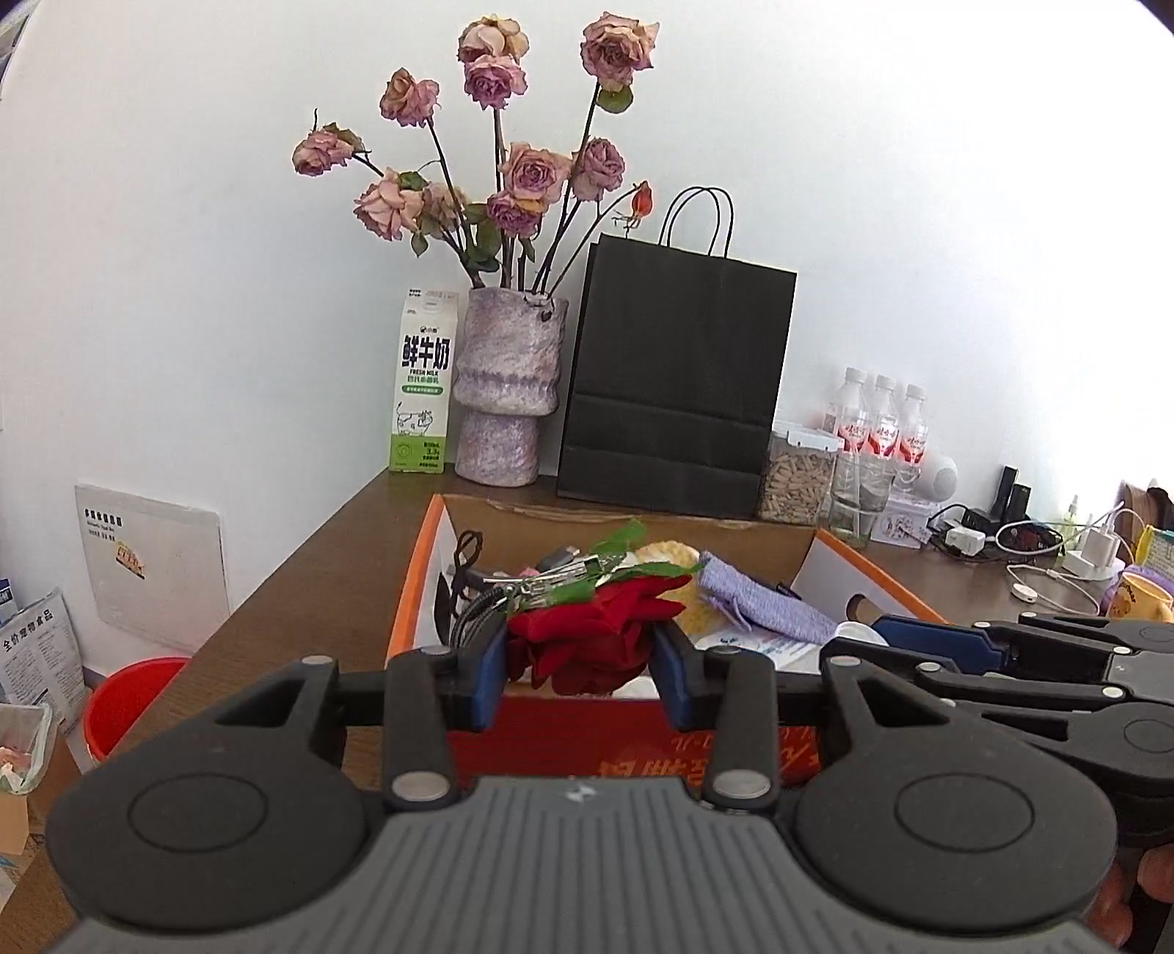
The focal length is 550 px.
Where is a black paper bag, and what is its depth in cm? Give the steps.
Location: (682, 336)
Edge pixels: (572, 364), (775, 396)
Apparent size = √((775 - 572)² + (396 - 364)²) = 206 px
True size ≈ 25.3 cm
Depth = focal length · true size / apparent size = 550 · 25.3 / 206 = 67.5 cm
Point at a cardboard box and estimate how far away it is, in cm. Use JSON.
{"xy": [540, 733], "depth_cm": 20.1}
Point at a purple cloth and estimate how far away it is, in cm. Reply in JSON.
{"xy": [727, 588], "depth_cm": 31.4}
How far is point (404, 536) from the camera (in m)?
0.49
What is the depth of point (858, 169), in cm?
66.8
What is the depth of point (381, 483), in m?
0.63
